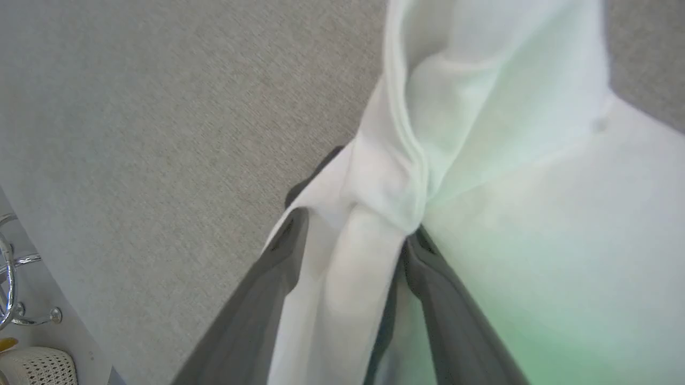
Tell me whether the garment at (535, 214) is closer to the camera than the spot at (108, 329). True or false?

true

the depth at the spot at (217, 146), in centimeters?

~13.4 centimeters

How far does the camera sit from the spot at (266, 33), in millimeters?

~131 millimeters

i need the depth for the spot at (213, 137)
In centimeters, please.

~13.5 centimeters

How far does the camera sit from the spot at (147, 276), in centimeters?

~14.7 centimeters

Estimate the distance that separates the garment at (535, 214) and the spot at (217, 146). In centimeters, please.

~14.8 centimeters

